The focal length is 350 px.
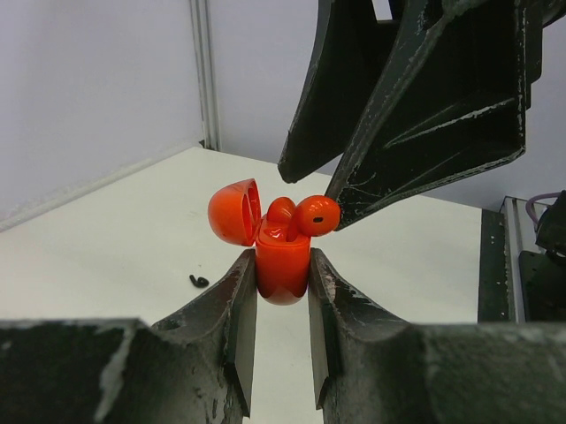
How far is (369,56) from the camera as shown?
172mm

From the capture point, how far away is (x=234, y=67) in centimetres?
84.6

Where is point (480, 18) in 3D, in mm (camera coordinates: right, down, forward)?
(63, -64, 113)

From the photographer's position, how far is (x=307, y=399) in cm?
32.5

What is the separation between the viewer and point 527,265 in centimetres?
49.4

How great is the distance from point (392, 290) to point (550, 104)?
46.2 centimetres

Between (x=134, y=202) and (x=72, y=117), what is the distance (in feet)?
0.610

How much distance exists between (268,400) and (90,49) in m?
0.649

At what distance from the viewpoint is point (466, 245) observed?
1.819ft

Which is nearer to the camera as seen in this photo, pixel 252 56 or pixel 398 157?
pixel 398 157

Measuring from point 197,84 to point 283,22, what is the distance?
27.7 centimetres

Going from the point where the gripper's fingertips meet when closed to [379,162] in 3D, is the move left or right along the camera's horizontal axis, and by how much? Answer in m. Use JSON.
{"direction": "right", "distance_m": 0.037}

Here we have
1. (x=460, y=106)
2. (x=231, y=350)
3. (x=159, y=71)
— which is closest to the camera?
(x=231, y=350)

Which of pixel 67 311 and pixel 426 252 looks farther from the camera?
pixel 426 252

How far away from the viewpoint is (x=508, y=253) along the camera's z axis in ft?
1.772

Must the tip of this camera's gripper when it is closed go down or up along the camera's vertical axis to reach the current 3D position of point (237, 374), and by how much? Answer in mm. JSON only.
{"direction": "down", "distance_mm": 18}

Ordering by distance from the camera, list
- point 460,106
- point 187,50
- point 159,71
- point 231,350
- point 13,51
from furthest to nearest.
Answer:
point 187,50 → point 159,71 → point 13,51 → point 460,106 → point 231,350

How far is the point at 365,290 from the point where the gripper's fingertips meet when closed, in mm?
337

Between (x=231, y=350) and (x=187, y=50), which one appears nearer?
(x=231, y=350)

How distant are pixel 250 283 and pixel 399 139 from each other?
0.075 meters

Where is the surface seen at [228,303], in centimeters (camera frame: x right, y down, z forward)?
(-1.5, 2.4, 8.9)

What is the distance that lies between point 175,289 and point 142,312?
50 mm

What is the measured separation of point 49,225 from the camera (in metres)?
0.573

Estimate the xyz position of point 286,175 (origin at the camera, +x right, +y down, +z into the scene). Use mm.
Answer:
(-1, -19, 182)

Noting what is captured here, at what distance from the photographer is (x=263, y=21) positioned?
762 mm

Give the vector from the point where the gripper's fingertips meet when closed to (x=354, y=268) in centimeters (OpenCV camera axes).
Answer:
(9.7, 6.3, 34.5)

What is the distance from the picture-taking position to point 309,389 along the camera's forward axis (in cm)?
33.4
